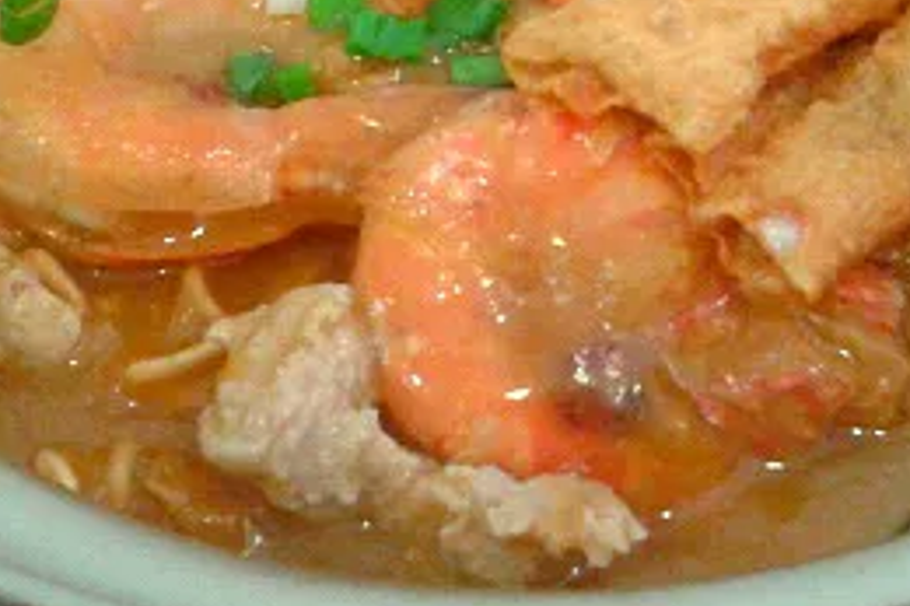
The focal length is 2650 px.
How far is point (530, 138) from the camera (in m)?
0.260
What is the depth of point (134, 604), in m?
0.205
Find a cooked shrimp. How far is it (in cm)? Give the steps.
Pixel: (582, 317)
Endpoints: (365, 211), (897, 415)
Size in the image = √((897 − 365)² + (415 − 211)²) = 570 px
True size ≈ 5.5 cm
Depth = focal length × true size / size in the image = 2650 × 5.5 / 570 = 25.6 cm
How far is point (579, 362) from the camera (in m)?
0.256
